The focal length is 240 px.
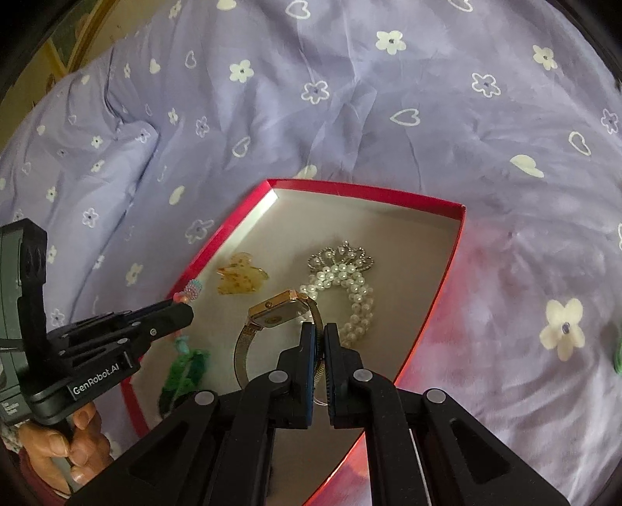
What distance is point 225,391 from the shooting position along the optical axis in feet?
0.512

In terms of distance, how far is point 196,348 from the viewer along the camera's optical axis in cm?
18.7

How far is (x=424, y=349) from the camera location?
12.5 cm

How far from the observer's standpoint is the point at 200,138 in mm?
376

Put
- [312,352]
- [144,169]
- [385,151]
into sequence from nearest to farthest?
[312,352], [385,151], [144,169]

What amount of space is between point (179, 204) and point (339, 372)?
36.5cm

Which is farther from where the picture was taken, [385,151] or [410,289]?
[385,151]

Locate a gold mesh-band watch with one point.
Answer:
(280, 311)

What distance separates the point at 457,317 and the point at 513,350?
1.76 inches

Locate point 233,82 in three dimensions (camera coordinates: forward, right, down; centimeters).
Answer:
(29.7, -14.0, -31.0)

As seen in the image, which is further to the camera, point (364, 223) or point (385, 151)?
point (385, 151)

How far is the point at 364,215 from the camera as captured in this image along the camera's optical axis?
0.197 m

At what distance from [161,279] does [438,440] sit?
0.309 metres

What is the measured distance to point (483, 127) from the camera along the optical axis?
17.9 cm

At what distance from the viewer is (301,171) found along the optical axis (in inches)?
10.51

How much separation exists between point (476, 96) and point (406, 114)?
109 mm

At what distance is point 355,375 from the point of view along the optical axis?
79mm

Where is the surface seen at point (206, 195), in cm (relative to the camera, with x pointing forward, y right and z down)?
(31.4, -16.0, -10.5)
